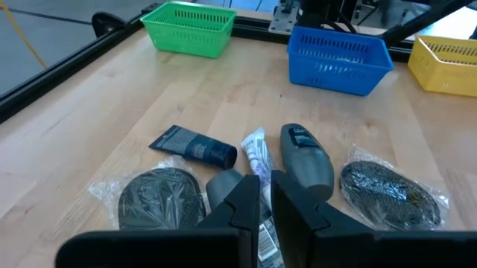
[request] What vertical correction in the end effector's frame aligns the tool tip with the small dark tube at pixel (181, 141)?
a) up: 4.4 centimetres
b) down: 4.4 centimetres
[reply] b)
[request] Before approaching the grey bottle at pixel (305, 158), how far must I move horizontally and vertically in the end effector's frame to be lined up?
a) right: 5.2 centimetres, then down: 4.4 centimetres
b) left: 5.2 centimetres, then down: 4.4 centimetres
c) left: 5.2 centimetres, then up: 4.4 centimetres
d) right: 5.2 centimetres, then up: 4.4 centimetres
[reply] a)
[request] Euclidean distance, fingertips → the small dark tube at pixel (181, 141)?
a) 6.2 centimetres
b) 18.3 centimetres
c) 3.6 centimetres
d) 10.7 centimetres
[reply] b)
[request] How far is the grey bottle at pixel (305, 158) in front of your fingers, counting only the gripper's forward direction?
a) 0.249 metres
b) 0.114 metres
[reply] b)
